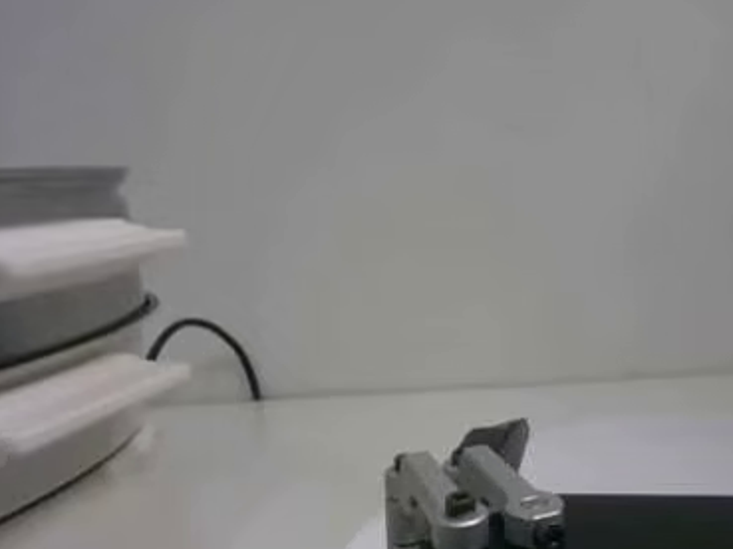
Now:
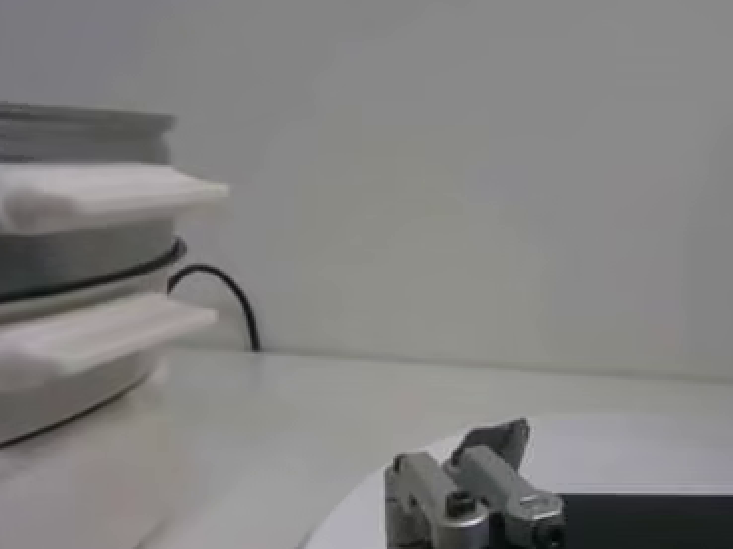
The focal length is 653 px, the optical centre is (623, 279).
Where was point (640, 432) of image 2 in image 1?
[656, 435]
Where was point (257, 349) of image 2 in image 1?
[257, 398]
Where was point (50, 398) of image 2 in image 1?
[16, 479]
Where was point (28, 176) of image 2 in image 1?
out of view
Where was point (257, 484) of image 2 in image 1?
[262, 539]
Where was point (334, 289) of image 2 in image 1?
[328, 327]
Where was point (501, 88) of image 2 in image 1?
[471, 100]
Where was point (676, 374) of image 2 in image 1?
[687, 371]
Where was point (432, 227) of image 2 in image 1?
[418, 252]
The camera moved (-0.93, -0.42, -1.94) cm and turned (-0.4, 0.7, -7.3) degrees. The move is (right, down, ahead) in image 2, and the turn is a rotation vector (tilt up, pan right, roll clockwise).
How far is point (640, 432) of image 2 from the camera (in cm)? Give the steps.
Match in image 1: (656, 435)
Lens distortion: small
Corrected for the turn = (656, 435) rotated by (0.4, -0.7, 7.3) degrees = (628, 433)
Parallax in x = 628 - 640 = -12 px
Pixels from centre = 628 - 623 = 5 px
Depth = (focal length * move right - pixels from centre * move ahead) / parallax = (653 * (-0.93) - 5 * (-1.94)) / (-12) = (-607.29 - (-9.7)) / (-12) = -597.59 / (-12) = 49.8 cm
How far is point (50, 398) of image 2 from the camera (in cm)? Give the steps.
Match in image 1: (16, 479)
Lens distortion: small
Corrected for the turn = (16, 479) rotated by (0.4, -0.7, 7.3) degrees = (-18, 396)
Parallax in x = -18 - 50 = -68 px
Pixels from centre = -18 - 623 = -641 px
Depth = (focal length * move right - pixels from centre * move ahead) / parallax = (653 * (-0.93) - (-641) * (-1.94)) / (-68) = (-607.29 - 1243.54) / (-68) = -1850.83 / (-68) = 27.2 cm
